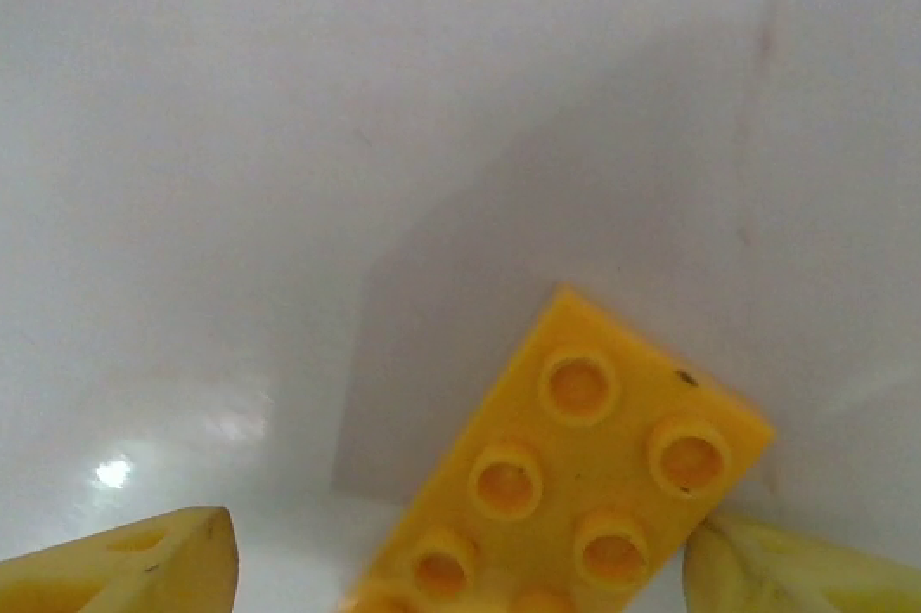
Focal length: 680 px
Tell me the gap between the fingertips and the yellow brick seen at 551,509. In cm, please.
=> The fingertips are 1.4cm from the yellow brick seen at 551,509.
